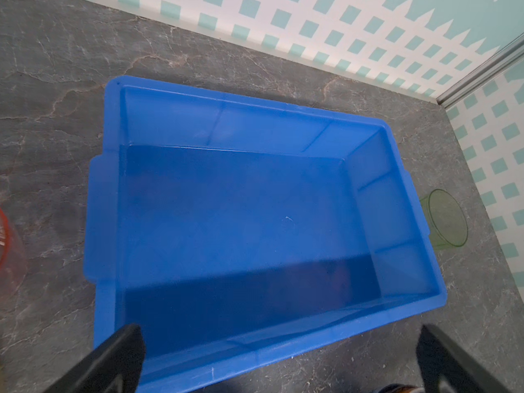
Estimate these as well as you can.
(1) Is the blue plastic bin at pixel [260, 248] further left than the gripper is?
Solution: yes
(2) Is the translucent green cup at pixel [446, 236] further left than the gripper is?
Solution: no
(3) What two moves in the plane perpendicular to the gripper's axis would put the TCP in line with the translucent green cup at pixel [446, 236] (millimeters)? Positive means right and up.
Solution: 242, -148
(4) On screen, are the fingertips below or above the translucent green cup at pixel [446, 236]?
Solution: below
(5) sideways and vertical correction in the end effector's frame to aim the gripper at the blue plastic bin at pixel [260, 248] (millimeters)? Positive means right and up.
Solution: -18, -136
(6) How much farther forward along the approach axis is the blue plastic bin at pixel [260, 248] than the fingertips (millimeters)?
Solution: 217
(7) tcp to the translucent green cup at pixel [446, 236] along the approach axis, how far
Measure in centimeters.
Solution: 25.2
